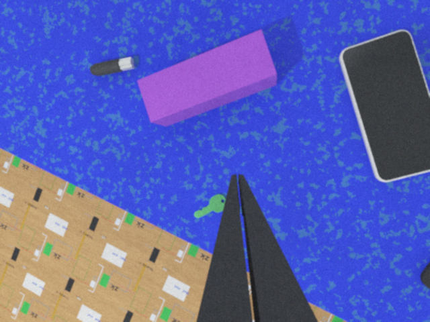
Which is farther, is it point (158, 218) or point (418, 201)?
point (158, 218)

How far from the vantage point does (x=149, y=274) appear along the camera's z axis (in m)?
1.020

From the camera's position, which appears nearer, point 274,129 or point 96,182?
point 274,129

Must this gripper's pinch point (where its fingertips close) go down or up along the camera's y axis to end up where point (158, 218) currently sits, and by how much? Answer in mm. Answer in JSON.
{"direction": "down", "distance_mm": 58}

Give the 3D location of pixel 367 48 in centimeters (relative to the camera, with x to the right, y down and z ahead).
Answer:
(15.4, -11.3, 30.7)

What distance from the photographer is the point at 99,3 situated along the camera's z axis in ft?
1.214

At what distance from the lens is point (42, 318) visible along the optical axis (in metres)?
1.099

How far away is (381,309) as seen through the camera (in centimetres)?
31.7

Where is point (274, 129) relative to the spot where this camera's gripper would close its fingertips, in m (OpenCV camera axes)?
(0.053, -0.044, 0.164)

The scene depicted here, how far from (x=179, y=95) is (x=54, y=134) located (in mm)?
186

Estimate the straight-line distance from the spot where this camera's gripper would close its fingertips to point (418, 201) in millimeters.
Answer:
240

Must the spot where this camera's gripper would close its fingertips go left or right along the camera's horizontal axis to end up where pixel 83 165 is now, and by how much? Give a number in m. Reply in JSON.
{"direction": "left", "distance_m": 0.176}

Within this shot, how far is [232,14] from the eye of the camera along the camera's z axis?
0.340m

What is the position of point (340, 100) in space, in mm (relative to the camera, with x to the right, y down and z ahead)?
(132, -64, 321)

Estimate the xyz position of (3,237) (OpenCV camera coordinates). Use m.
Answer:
(-0.777, 0.280, 1.124)

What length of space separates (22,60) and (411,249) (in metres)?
0.503

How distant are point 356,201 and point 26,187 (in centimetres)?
114.2

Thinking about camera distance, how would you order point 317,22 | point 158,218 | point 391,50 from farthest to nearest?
point 158,218, point 317,22, point 391,50

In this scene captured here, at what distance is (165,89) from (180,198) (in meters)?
0.126

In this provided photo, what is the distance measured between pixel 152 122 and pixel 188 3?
150mm

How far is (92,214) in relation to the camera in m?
1.055

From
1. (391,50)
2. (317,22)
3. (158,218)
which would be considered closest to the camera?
(391,50)

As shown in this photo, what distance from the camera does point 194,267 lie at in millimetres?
990

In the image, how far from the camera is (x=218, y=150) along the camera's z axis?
13.62 inches

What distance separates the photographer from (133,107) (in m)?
0.364

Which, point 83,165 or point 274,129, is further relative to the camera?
point 83,165

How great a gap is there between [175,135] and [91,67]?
0.127 m
